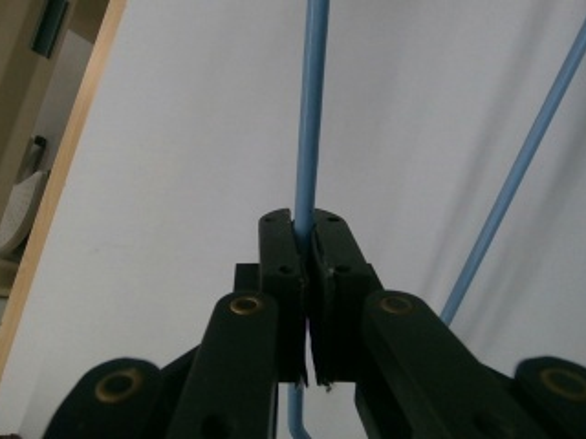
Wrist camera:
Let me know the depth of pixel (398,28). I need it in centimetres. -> The depth is 21.1 centimetres.
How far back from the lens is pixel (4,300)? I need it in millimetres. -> Estimated at 1197 millimetres.
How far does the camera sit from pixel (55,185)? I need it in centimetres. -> Roughly 43.1 centimetres from the viewpoint.
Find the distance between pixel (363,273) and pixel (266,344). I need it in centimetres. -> My estimate is 2.6 centimetres.
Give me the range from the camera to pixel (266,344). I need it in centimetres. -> Maybe 6.3 centimetres.
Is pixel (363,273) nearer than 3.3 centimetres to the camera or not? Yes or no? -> no
